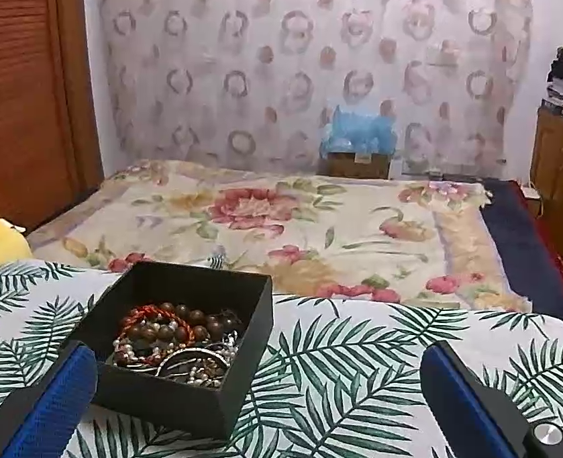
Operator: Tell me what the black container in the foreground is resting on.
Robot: It is resting on a white cloth printed with green leaves.
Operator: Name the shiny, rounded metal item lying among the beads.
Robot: A silver-coloured bangle
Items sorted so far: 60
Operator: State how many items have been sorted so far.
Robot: So far, 60 items have been sorted.
Operator: The box located at <160, 408> to the jewelry located at <174, 341>, how far?
Robot: 72 millimetres
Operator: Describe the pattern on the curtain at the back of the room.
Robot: The pale curtain has a repeating pattern of rings and round spots.
